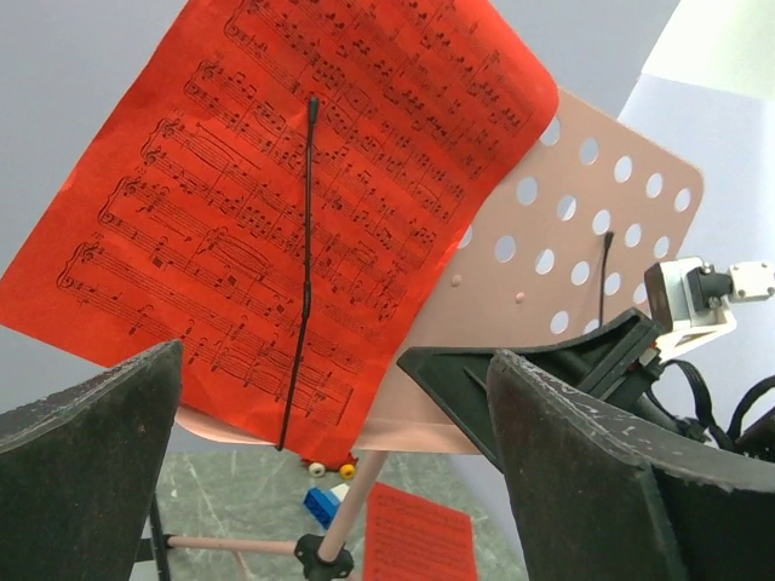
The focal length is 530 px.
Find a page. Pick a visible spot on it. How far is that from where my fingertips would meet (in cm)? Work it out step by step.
Where the fingertips would meet: at (334, 355), depth: about 14.9 cm
Page: at (292, 206), depth: about 29.3 cm
Forward = object depth - fingertip depth = 29.3 - 14.9 = 14.4 cm
Right of the fingertips: about -2.9 cm
Down from the fingertips: about -6.6 cm
Total distance = sqrt(forward^2 + right^2 + down^2) = sqrt(14.4^2 + (-2.9)^2 + (-6.6)^2) = 16.1 cm
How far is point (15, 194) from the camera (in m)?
0.625
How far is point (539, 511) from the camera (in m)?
0.107
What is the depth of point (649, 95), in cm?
93.0
